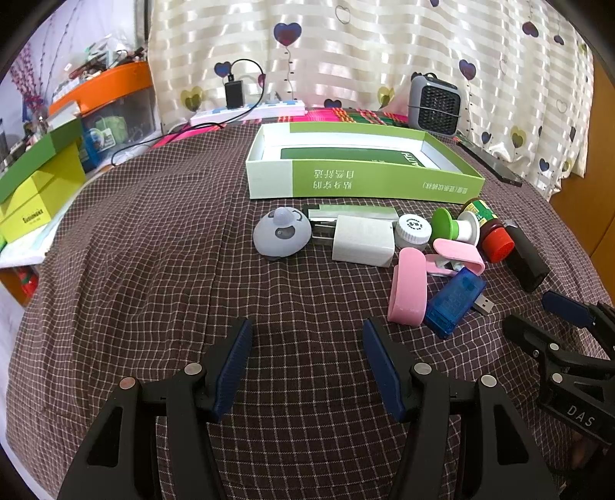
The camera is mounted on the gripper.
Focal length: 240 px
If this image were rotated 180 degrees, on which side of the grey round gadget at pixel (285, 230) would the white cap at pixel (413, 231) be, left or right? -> Left
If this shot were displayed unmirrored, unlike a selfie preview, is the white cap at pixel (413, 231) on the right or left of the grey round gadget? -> Right
